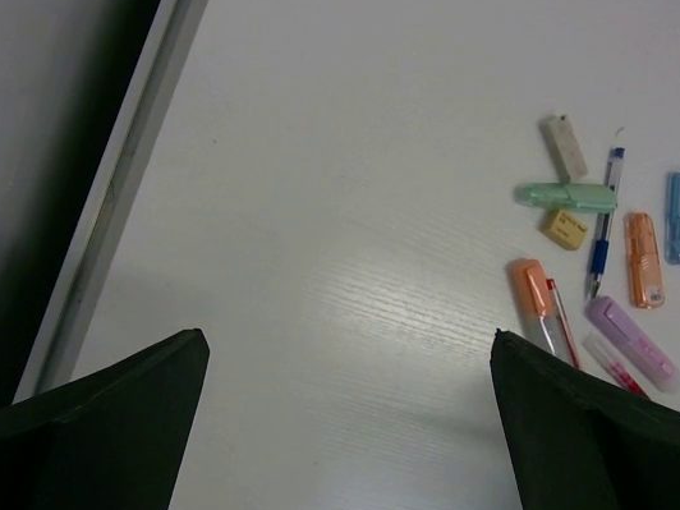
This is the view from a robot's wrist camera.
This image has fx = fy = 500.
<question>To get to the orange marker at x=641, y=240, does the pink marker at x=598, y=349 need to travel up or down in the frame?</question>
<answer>up</answer>
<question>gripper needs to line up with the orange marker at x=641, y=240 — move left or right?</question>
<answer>right</answer>
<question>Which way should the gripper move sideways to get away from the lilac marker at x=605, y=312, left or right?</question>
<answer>left</answer>
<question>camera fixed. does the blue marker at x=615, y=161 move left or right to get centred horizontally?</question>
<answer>left</answer>
